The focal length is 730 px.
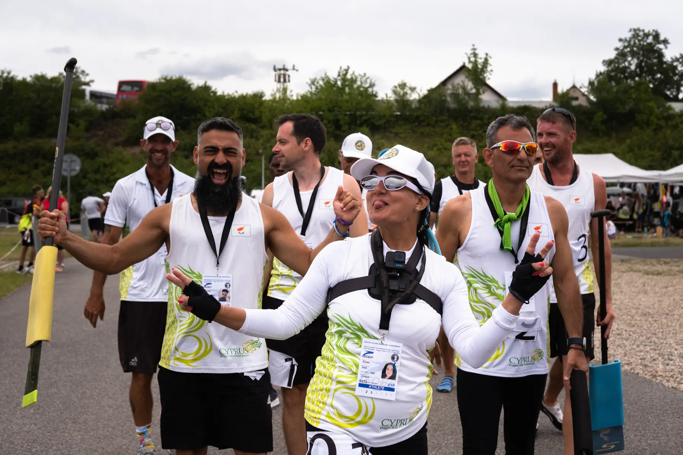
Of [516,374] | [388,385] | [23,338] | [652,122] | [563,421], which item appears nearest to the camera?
[388,385]

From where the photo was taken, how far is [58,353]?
882 centimetres

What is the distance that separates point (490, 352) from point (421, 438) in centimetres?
50

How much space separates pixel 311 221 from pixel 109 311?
27.1 feet

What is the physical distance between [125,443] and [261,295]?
2.33 meters

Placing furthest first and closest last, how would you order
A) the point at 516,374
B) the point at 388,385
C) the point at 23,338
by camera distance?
the point at 23,338 → the point at 516,374 → the point at 388,385

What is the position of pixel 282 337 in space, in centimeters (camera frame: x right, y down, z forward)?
(-25, 47, 312)

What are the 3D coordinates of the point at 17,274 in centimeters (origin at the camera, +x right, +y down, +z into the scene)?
(-769, 111, 1725)

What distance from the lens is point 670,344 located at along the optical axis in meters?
9.33

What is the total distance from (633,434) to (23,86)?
2933 inches

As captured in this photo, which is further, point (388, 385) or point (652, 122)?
point (652, 122)

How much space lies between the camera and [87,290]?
49.1ft

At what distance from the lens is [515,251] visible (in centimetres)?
396

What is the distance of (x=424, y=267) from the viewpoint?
3.07 metres

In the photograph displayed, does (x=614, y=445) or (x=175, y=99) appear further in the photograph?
(x=175, y=99)

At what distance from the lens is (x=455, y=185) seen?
25.0 feet

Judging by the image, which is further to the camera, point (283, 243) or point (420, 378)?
point (283, 243)

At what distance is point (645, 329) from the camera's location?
10.4 metres

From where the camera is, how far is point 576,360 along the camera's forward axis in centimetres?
410

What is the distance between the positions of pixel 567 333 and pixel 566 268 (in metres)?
0.41

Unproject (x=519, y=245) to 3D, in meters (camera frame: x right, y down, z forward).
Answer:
(0.97, 0.10, 3.97)

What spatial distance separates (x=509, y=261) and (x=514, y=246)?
84 mm

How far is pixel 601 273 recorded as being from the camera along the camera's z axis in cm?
493
